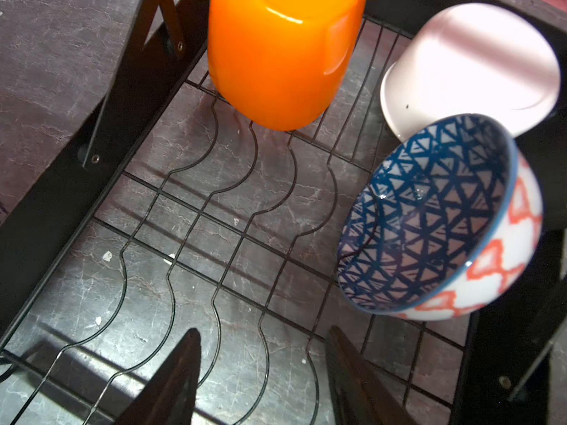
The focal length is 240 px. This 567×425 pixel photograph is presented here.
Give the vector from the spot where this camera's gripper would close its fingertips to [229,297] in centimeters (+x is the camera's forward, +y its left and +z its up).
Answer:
(8.4, 3.3, -1.2)

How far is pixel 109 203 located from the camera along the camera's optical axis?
0.598 ft

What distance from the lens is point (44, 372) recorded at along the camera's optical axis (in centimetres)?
15.0

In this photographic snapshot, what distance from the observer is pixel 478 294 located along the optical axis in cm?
10.6

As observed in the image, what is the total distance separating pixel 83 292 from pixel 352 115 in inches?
10.43

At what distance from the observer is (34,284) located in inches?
5.38

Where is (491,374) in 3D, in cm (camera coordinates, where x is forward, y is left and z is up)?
(16.4, -12.8, -9.4)

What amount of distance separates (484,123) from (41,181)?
22.4cm

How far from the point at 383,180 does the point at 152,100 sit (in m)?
0.184

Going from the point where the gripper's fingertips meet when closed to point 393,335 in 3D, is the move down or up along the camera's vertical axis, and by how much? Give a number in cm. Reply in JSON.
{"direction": "down", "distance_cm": 3.6}

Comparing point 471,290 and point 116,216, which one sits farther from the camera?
point 116,216

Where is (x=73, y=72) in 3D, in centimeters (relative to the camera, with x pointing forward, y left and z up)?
(20.4, 19.9, 12.3)

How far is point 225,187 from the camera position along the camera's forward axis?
0.653 ft

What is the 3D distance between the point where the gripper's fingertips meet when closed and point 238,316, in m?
0.090

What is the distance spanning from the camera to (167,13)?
13.9 cm

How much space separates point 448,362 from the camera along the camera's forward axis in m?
0.186

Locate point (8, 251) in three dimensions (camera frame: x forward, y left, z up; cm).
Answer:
(11.2, 14.5, -1.9)

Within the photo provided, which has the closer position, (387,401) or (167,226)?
(387,401)

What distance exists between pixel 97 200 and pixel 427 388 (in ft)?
0.862

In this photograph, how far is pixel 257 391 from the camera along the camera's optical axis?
0.556 feet

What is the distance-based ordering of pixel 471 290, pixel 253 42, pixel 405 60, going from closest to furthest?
1. pixel 471 290
2. pixel 253 42
3. pixel 405 60

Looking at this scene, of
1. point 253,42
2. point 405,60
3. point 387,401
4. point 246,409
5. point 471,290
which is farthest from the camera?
point 405,60

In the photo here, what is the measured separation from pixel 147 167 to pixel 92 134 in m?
0.064

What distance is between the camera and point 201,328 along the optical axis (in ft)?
0.567

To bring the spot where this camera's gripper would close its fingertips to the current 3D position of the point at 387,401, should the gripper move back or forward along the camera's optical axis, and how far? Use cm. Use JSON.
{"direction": "back", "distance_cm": 2.8}

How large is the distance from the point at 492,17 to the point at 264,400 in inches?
11.97
